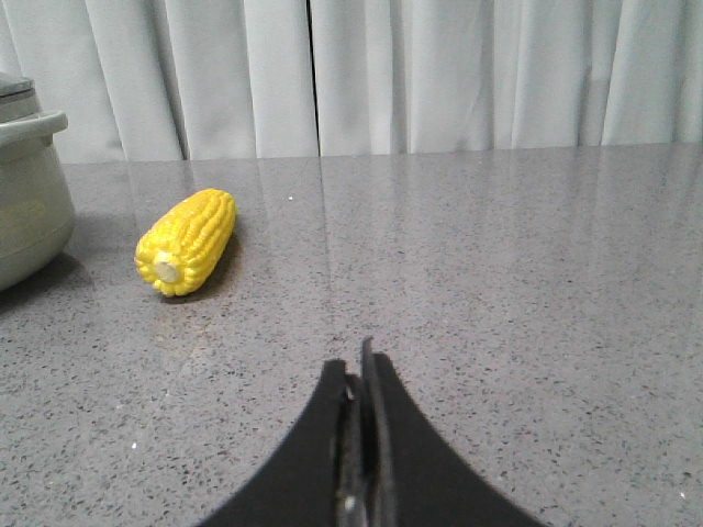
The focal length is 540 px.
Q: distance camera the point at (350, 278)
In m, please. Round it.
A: 0.39 m
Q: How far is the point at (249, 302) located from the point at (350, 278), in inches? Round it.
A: 3 in
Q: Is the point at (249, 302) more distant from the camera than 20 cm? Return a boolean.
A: true
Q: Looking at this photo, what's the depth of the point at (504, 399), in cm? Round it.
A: 26 cm
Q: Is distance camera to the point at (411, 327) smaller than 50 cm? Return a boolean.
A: true
